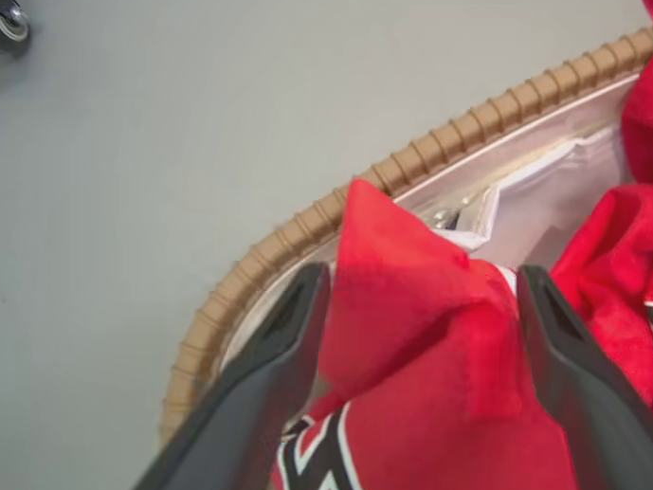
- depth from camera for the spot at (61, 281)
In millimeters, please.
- around 318 millimetres
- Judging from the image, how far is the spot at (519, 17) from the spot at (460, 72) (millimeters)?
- around 56 millimetres
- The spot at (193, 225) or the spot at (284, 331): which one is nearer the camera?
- the spot at (284, 331)
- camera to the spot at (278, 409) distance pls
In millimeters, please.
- around 80 millimetres
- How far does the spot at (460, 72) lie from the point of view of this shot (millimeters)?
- around 288 millimetres
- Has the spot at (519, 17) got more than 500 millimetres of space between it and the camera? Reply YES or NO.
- NO
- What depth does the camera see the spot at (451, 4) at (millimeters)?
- around 296 millimetres
